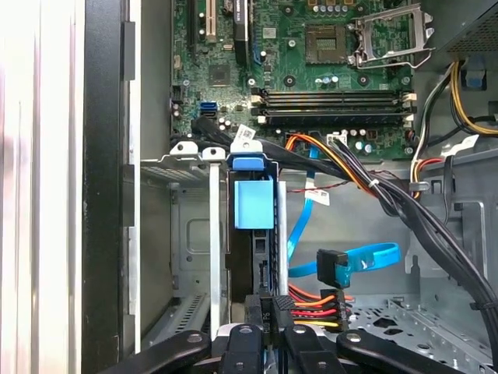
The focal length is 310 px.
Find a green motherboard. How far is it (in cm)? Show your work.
Location: (305, 42)
Opposite edges: (173, 81), (411, 81)
Size in the image = 411 - 173 = 238 px
Real size: about 24.1 cm
Distance = focal length * real size / size in the image = 310 * 24.1 / 238 = 31.4 cm
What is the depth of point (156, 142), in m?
0.258
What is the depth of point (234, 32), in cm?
24.8
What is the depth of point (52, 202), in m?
0.329
